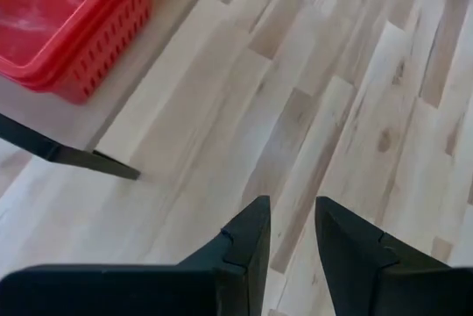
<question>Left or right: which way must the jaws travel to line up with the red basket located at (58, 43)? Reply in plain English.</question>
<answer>For the red basket, it's left.</answer>
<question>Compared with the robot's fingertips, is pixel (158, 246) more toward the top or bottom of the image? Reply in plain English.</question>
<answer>Pixel (158, 246) is closer to the bottom edge than the robot's fingertips.</answer>
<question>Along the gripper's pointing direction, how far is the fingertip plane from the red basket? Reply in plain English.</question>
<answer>Approx. 4.0 cm.</answer>
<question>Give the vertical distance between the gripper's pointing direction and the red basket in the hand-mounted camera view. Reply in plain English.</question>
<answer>Shift 6.2 cm up to line up.</answer>
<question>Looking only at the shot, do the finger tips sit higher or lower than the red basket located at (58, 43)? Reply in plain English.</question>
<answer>In the shot, the finger tips appear lower than the red basket located at (58, 43).</answer>
